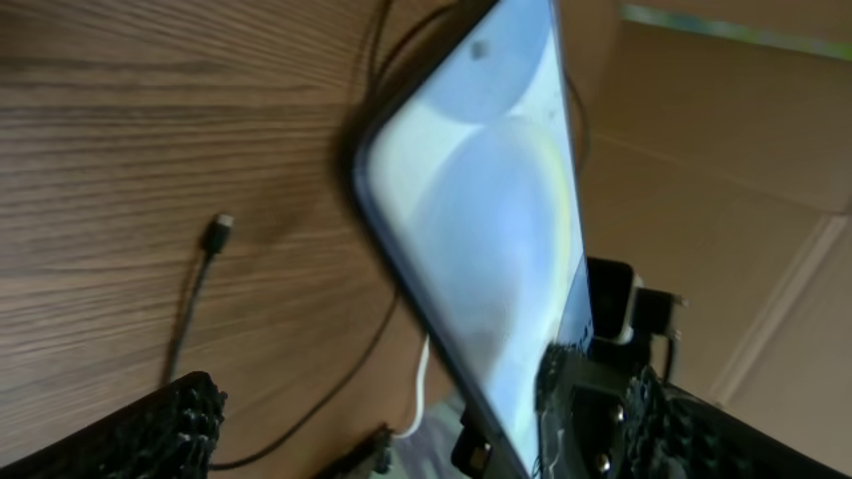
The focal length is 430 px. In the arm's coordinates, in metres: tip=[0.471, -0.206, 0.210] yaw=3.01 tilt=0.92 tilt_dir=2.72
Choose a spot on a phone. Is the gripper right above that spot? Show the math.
Phone: pixel (457, 147)
Spot straight below the gripper: (59, 121)
Gap right in the picture ~ 0.034 m
Gap up in the picture ~ 0.041 m, ignoring height (the point only appears below the landing spot because of the viewpoint)
Picture right, in the arm's axes = (cos(yaw), sin(yaw)) = (cos(3.01), sin(3.01)) = (-0.991, 0.131)
Picture up, in the arm's axes = (-sin(yaw), cos(yaw)) = (-0.131, -0.991)
Move = gap right * picture right + gap up * picture up = 0.034 * (-0.991, 0.131) + 0.041 * (-0.131, -0.991) = (-0.039, -0.036) m
Goal = tip + move = (0.471, -0.206) + (-0.039, -0.036) = (0.432, -0.242) m
Distance to move = sqrt((-0.039)**2 + (-0.036)**2) = 0.053 m
Lined up (within 0.02 m)? 0.053 >= 0.02, so no
